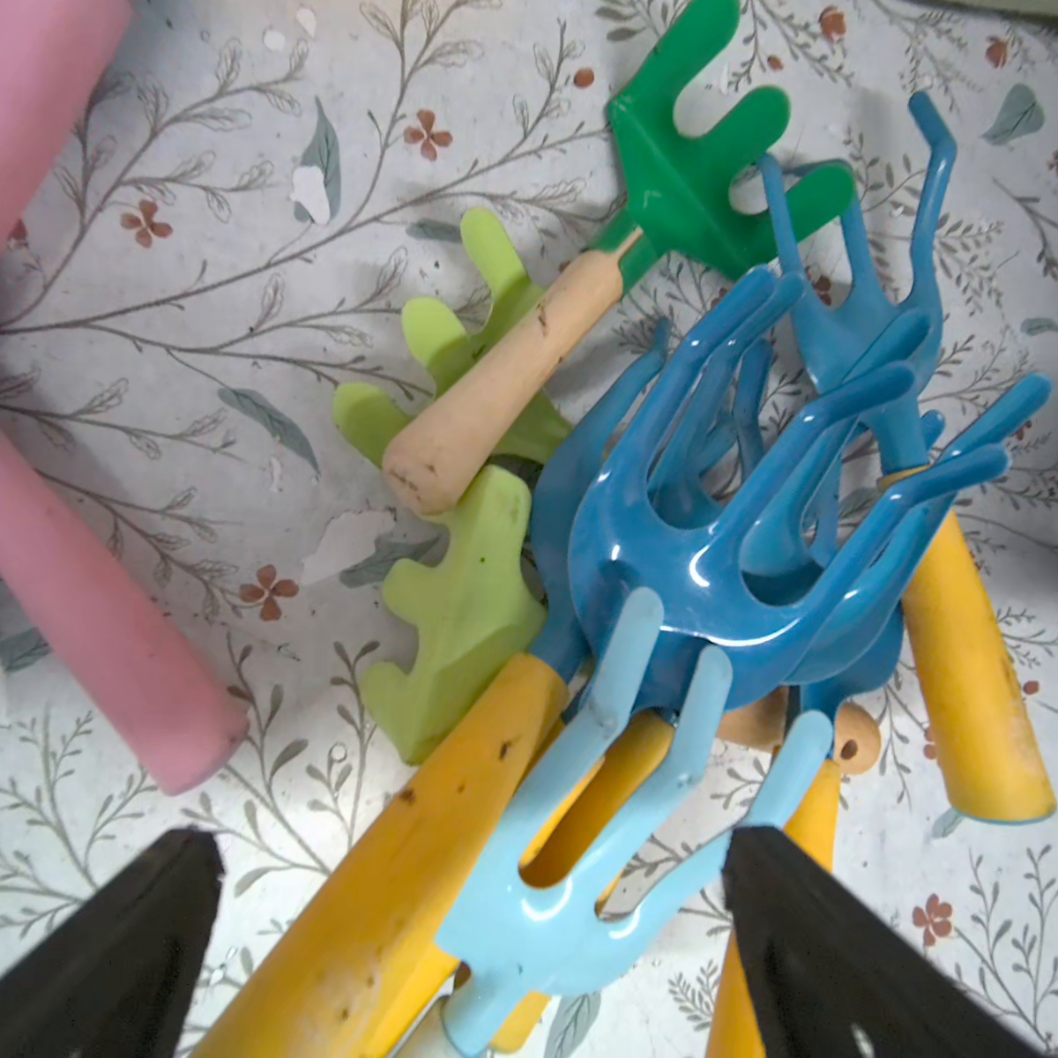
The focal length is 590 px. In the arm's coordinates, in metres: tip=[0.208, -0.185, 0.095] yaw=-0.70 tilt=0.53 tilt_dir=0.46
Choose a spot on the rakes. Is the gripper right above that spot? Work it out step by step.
Rakes: at (717, 513)
Going straight down, the gripper lands at: (445, 765)
Offset right in the picture ≈ 0.072 m
Offset up in the picture ≈ 0.054 m
Picture right, in the arm's axes = (cos(yaw), sin(yaw)) = (cos(-0.70), sin(-0.70)) = (0.765, -0.644)
Picture up, in the arm's axes = (-sin(yaw), cos(yaw)) = (0.644, 0.765)
Move = offset right × picture right + offset up × picture up = 0.072 × (0.765, -0.644) + 0.054 × (0.644, 0.765) = (0.090, -0.005) m
Target = tip + move = (0.208, -0.185) + (0.090, -0.005) = (0.298, -0.190) m
Distance to move = √(0.090² + (-0.005)²) = 0.090 m
Lined up (within 0.02 m)? 0.090 ≥ 0.02, so no
